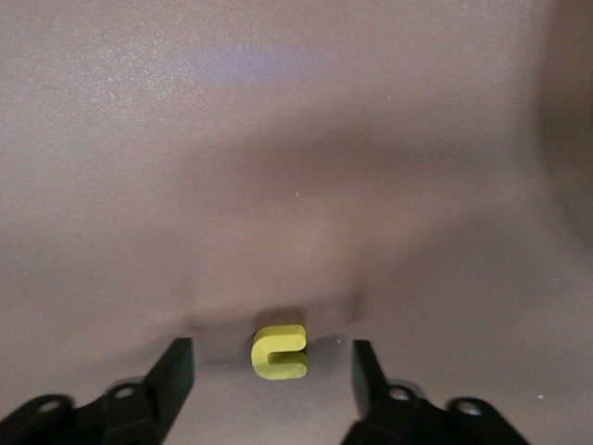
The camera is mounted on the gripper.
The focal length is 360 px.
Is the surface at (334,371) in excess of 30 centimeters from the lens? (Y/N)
N.
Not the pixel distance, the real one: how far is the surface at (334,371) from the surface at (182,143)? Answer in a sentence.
Measured point to point, the surface at (334,371) and the surface at (182,143) are 12.2 centimeters apart.
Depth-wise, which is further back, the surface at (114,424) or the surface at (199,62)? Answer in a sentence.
Comparing how far the surface at (114,424) and the surface at (199,62) are from the camera, the farther is the surface at (199,62).
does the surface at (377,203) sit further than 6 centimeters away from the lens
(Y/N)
Y.
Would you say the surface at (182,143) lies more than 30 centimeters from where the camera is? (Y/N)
N.
